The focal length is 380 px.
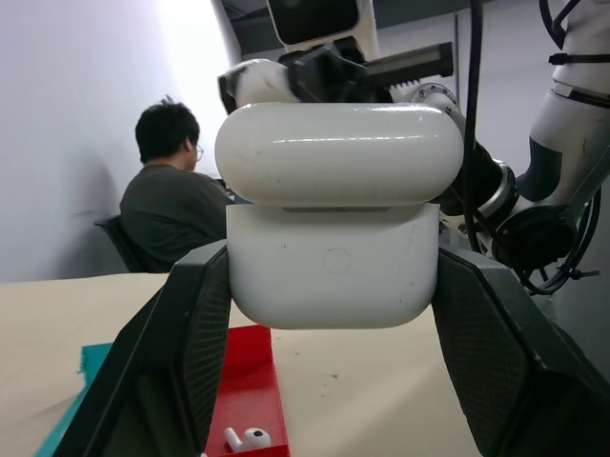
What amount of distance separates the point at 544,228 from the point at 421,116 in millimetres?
302

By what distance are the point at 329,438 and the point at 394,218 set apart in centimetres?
20.9

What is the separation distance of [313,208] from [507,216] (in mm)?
298

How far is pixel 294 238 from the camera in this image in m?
0.085

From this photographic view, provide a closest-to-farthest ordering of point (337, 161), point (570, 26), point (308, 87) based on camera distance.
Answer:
1. point (337, 161)
2. point (308, 87)
3. point (570, 26)

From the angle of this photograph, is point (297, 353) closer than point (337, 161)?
No

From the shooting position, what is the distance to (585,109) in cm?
28.5

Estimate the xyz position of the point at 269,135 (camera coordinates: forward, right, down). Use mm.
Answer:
(75, -7, -19)

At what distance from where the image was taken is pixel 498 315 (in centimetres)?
6.4

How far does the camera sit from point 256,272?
0.282 ft

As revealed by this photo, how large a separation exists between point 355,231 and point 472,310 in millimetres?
29

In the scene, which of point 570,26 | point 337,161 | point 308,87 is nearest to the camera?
point 337,161

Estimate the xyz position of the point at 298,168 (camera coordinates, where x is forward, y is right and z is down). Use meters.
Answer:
(0.075, -0.001, -0.012)

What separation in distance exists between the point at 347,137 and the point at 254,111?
0.070 feet

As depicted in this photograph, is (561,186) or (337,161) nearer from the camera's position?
(337,161)

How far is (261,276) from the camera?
0.282 feet

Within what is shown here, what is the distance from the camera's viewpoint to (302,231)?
3.33 inches

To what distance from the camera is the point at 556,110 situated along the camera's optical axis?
300mm

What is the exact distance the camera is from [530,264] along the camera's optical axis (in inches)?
12.94

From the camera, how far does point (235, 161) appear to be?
0.252 feet

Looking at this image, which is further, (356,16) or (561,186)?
(561,186)

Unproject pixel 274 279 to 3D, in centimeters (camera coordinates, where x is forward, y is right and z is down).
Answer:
(8.6, -0.6, 1.2)

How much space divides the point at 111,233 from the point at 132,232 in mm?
65
